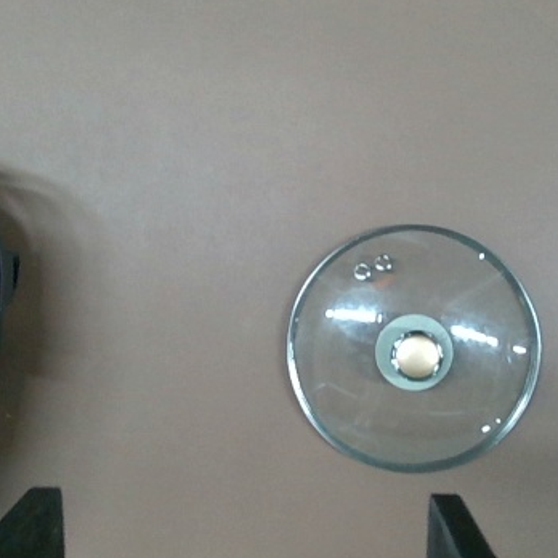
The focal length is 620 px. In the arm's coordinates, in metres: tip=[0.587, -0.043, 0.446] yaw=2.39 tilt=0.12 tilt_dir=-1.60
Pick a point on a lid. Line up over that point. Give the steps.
Lid: pixel (414, 334)
Where the gripper would land: (313, 357)
Offset right in the picture ≈ 0.093 m
Offset up in the picture ≈ 0.024 m
Picture right, in the arm's axes = (cos(yaw), sin(yaw)) = (cos(2.39), sin(2.39)) = (-0.731, 0.683)
Picture up, in the arm's axes = (-sin(yaw), cos(yaw)) = (-0.683, -0.731)
Move = offset right · picture right + offset up · picture up = 0.093 · (-0.731, 0.683) + 0.024 · (-0.683, -0.731) = (-0.084, 0.046) m
Target = tip + move = (0.587, -0.043) + (-0.084, 0.046) = (0.503, 0.003) m
Distance to move = √((-0.084)² + 0.046²) = 0.096 m
Lined up before moving (within 0.02 m)? 0.096 ≥ 0.02, so no
